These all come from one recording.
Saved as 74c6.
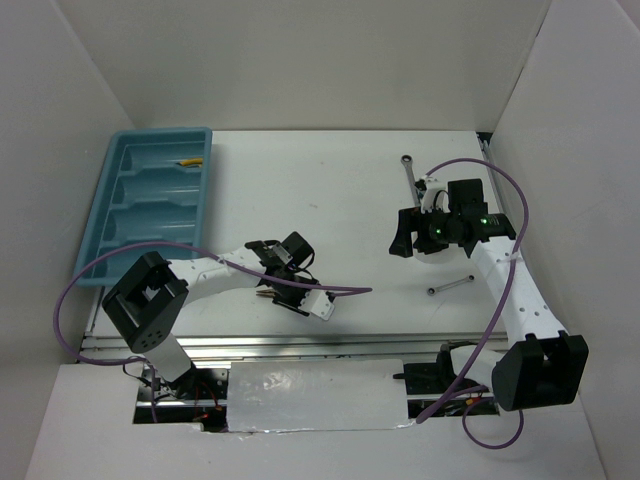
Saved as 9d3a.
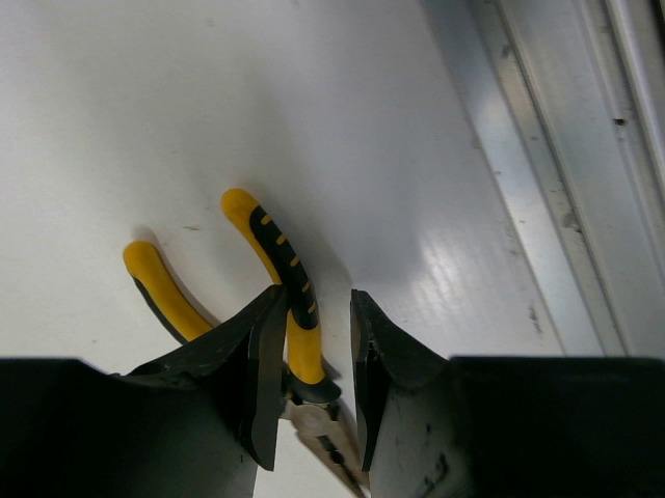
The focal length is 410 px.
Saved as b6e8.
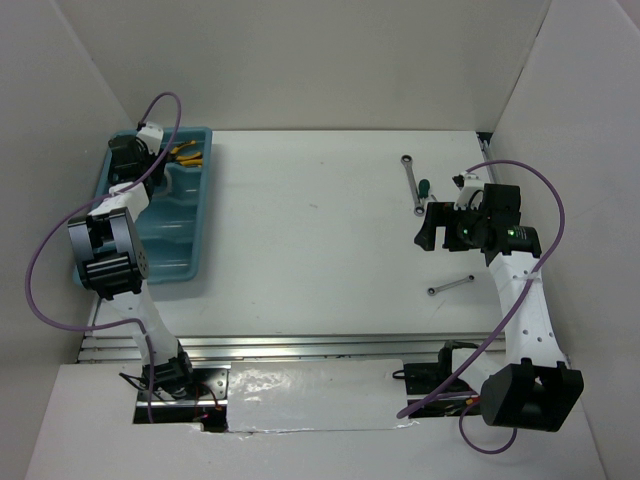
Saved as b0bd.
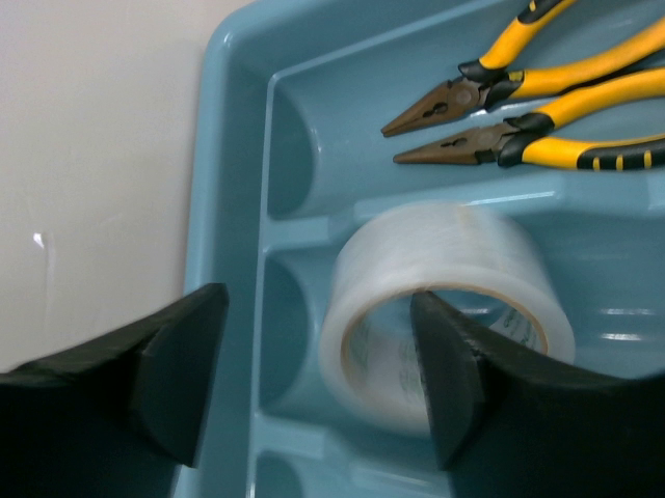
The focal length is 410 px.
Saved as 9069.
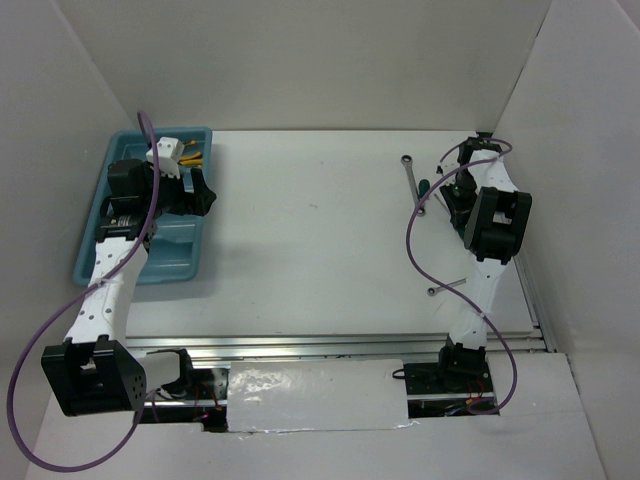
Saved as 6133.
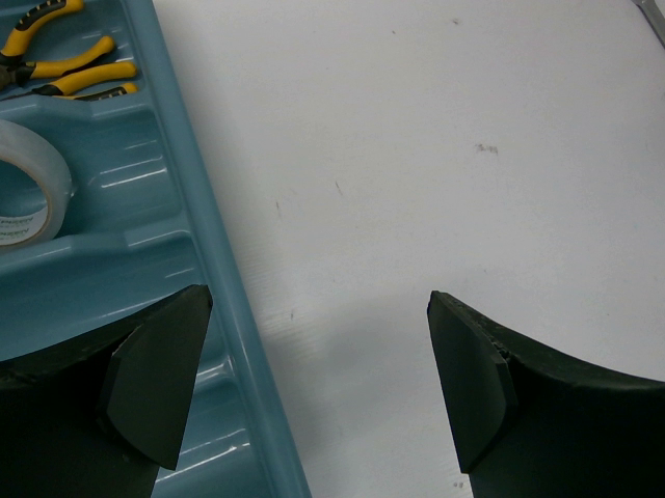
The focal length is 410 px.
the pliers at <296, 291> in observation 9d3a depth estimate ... 6.0 inches.
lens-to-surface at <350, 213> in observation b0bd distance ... 8.1 inches.
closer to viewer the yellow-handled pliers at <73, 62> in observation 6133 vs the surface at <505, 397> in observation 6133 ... The surface at <505, 397> in observation 6133.
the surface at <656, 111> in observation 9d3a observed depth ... 5.0 inches.
